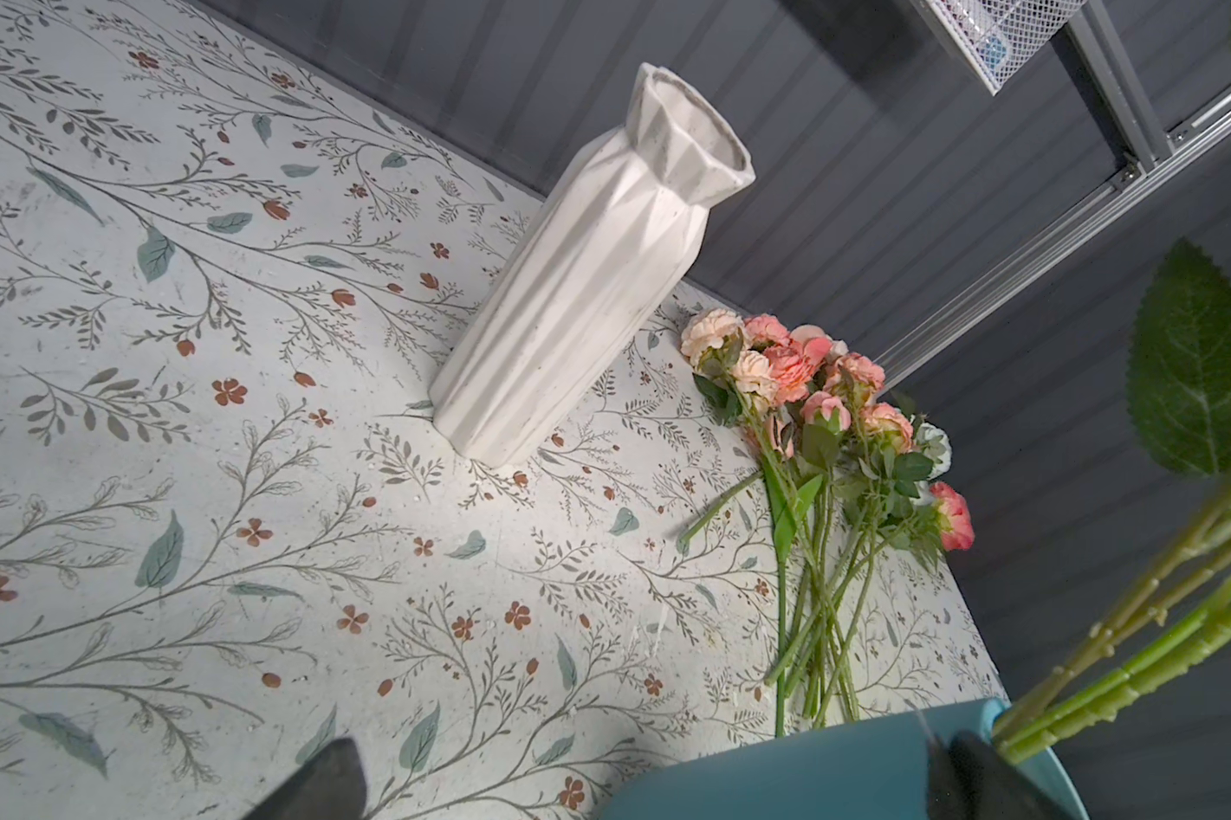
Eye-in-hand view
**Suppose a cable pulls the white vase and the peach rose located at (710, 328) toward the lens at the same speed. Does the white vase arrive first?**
yes

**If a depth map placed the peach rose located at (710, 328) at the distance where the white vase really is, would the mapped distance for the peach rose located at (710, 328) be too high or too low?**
too low

